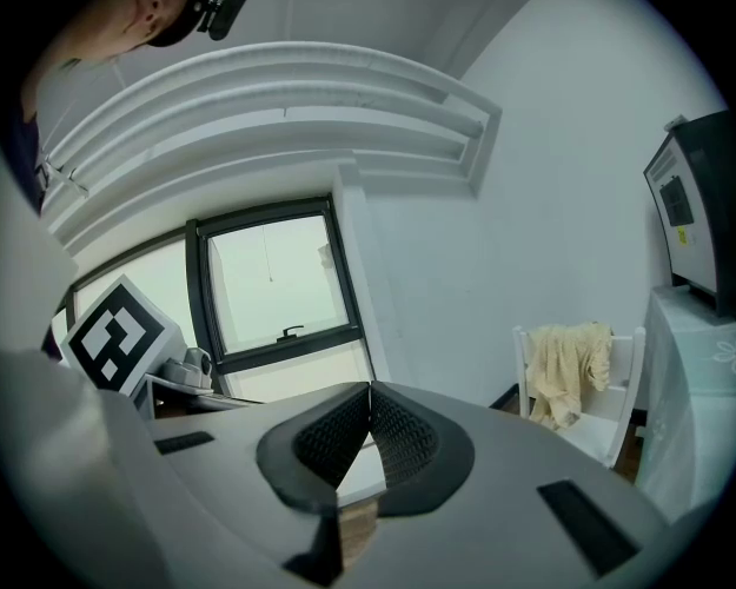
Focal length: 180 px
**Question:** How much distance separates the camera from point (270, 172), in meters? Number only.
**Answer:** 0.731

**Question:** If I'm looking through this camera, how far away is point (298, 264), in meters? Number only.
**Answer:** 1.027

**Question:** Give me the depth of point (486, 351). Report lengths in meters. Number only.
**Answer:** 1.014

